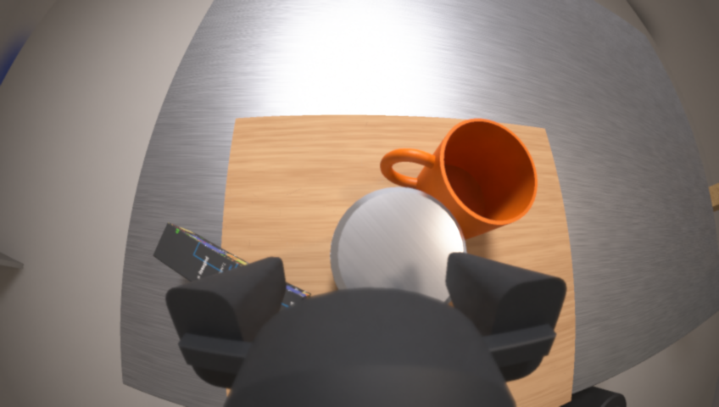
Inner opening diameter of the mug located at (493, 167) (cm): 7.6 centimeters
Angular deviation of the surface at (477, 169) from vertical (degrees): 1°
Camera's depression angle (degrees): 74°
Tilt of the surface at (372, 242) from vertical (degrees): 90°
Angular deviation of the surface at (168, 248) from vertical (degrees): 90°
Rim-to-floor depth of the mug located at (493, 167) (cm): 8.3 centimeters
